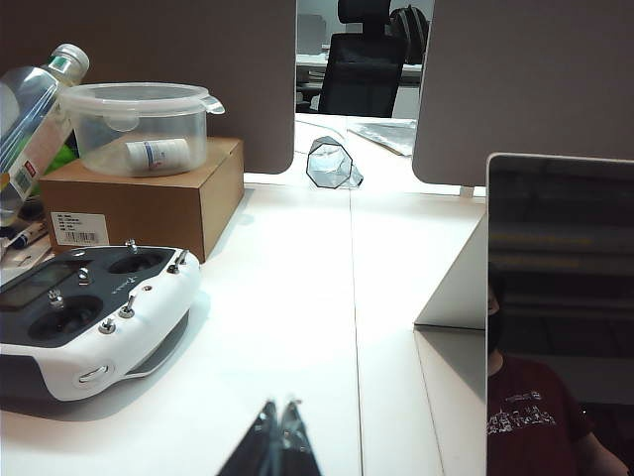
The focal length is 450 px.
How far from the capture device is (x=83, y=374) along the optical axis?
11.05 inches

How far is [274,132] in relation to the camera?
684 mm

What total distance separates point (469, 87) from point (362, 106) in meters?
1.69

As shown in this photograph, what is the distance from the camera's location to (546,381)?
0.963ft

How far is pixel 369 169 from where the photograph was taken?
2.782ft

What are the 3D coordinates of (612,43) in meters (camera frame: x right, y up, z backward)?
(0.407, 0.278, -0.632)

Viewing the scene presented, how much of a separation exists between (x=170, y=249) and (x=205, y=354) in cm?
10.3

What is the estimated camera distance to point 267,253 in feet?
1.73

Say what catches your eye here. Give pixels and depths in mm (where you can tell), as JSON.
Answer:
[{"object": "plastic tub", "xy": [140, 123], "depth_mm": 462}, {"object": "bottle", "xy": [35, 99], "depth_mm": 469}, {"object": "white remote controller", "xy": [84, 317], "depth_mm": 311}, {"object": "mirror", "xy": [560, 298]}, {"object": "brown cardboard box", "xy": [150, 203], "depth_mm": 470}, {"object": "table", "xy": [298, 298], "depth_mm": 443}]

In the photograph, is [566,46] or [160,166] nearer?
[160,166]

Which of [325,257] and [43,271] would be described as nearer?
[43,271]

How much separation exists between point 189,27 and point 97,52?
0.434 feet

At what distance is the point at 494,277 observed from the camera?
285 mm

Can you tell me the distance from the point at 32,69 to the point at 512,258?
51.2 centimetres

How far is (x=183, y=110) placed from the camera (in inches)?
18.89

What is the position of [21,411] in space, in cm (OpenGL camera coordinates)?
(-20.7, -11.7, -30.6)

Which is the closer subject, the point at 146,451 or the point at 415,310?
the point at 146,451

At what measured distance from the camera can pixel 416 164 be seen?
2.398 feet
